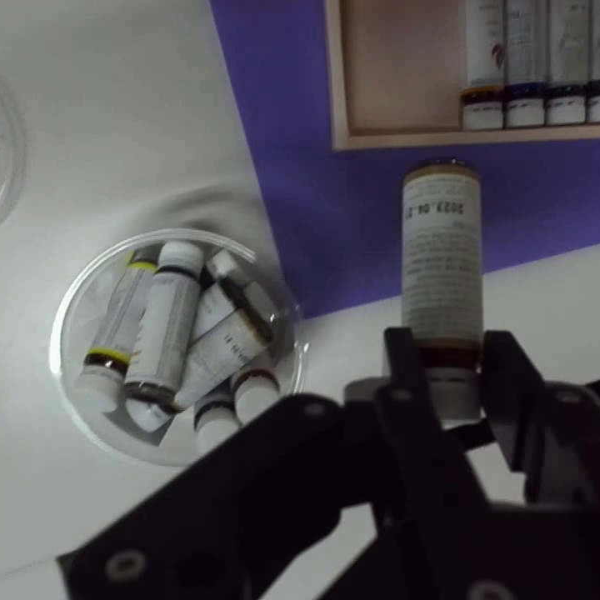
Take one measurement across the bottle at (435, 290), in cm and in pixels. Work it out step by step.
Real size ≈ 2.3 cm
Opposite edges: (402, 290), (482, 290)
Size in the image = 482 - 402 = 80 px
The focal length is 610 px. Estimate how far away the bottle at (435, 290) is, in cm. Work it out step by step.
Depth = focal length × real size / size in the image = 610 × 2.3 / 80 = 17.5 cm
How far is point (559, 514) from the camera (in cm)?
9.5
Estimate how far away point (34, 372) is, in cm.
35.5
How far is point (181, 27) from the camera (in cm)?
32.8
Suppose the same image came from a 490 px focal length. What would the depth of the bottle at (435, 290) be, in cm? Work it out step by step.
Depth = focal length × real size / size in the image = 490 × 2.3 / 80 = 14.1 cm
